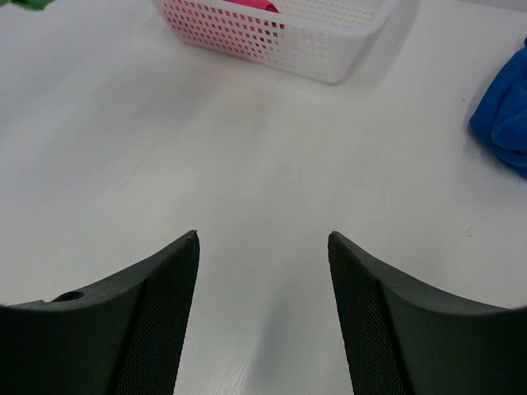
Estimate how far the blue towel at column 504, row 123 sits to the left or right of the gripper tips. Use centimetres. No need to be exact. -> 24 centimeters to the right
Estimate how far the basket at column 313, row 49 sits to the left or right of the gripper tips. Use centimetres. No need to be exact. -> 6 centimeters to the right
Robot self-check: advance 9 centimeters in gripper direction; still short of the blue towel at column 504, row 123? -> yes
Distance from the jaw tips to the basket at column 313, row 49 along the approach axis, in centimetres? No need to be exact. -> 30 centimeters
